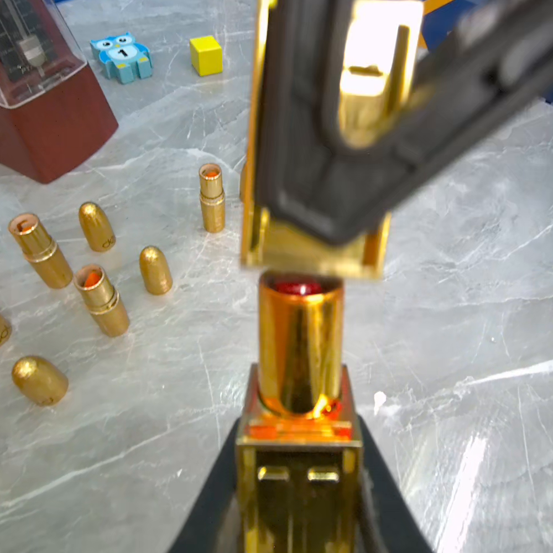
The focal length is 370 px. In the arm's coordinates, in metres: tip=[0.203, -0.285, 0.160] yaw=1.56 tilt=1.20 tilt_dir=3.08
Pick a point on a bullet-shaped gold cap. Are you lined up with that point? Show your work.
Bullet-shaped gold cap: at (96, 226)
Spot straight below the gripper: (301, 433)
Gap right in the image ≈ -0.135 m
Gap up in the image ≈ 0.153 m
Image right, in the arm's axes = (cos(yaw), sin(yaw)) = (cos(1.56), sin(1.56)) = (0.011, 1.000)
Image up, in the arm's axes = (-sin(yaw), cos(yaw)) = (-1.000, 0.011)
Move = gap right × image right + gap up × image up = -0.135 × (0.011, 1.000) + 0.153 × (-1.000, 0.011) = (-0.154, -0.133) m
Target = tip + move = (0.203, -0.285) + (-0.154, -0.133) = (0.049, -0.418) m
Length of the move = √((-0.154)² + (-0.133)²) = 0.203 m
Lined up (within 0.02 m)? 0.203 ≥ 0.02, so no
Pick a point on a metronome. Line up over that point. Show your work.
Metronome: at (15, 81)
Spot straight below the gripper: (301, 433)
Gap right in the image ≈ -0.207 m
Gap up in the image ≈ 0.232 m
Image right, in the arm's axes = (cos(yaw), sin(yaw)) = (cos(1.56), sin(1.56)) = (0.011, 1.000)
Image up, in the arm's axes = (-sin(yaw), cos(yaw)) = (-1.000, 0.011)
Move = gap right × image right + gap up × image up = -0.207 × (0.011, 1.000) + 0.232 × (-1.000, 0.011) = (-0.234, -0.204) m
Target = tip + move = (0.203, -0.285) + (-0.234, -0.204) = (-0.031, -0.489) m
Length of the move = √((-0.234)² + (-0.204)²) = 0.310 m
Lined up to begin with (within 0.02 m)? 0.310 ≥ 0.02, so no
